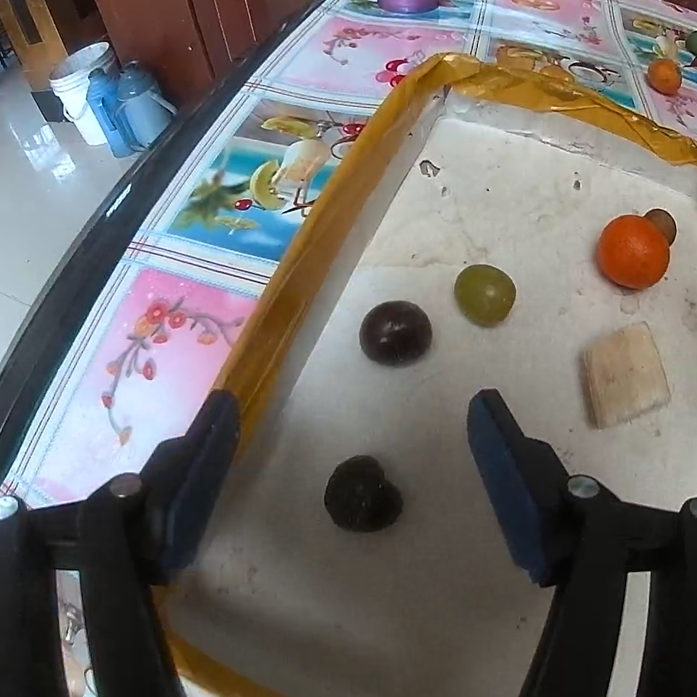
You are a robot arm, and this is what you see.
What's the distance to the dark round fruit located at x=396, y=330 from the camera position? 15.9 cm
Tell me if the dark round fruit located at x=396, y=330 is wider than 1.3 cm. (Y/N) Y
